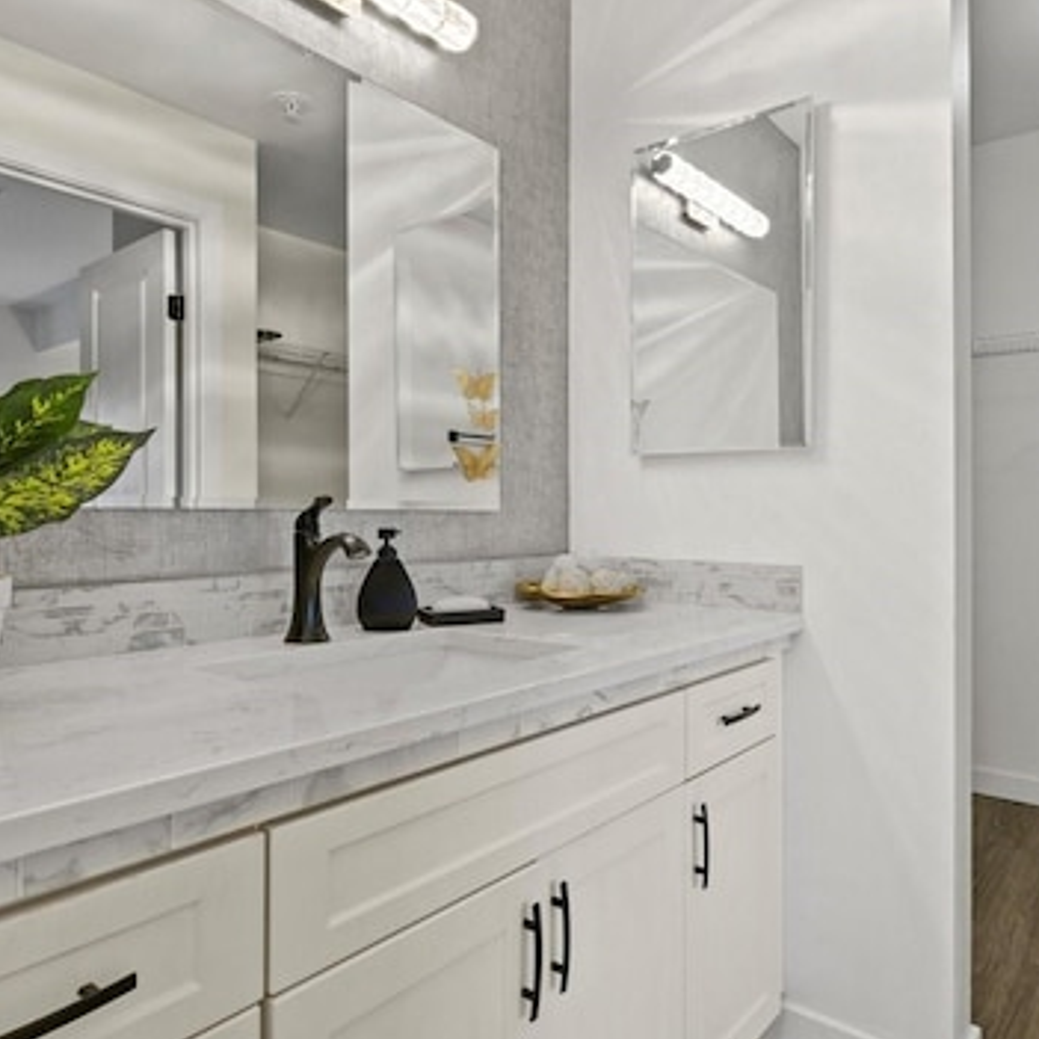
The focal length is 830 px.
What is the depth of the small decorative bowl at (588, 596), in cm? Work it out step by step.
Endpoints: (514, 592), (642, 592)
True span ≈ 26.9 cm
Span in pixels = 642 - 514 = 128 px
Distance = focal length × true span / span in pixels = 830 × 26.9 / 128 = 174.4 cm
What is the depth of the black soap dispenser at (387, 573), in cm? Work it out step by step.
Endpoints: (387, 527), (387, 632)
True span ≈ 19.2 cm
Span in pixels = 632 - 527 = 105 px
Distance = focal length × true span / span in pixels = 830 × 19.2 / 105 = 151.8 cm
